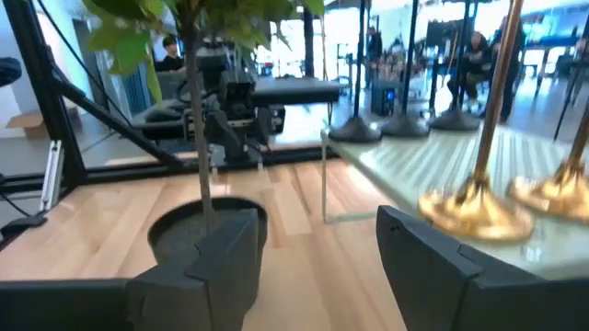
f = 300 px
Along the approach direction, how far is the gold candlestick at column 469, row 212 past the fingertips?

63 millimeters ahead.

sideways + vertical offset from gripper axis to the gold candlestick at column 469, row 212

Move the gripper 97 millimeters to the right and 33 millimeters down.

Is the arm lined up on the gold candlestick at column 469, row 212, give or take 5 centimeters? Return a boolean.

false

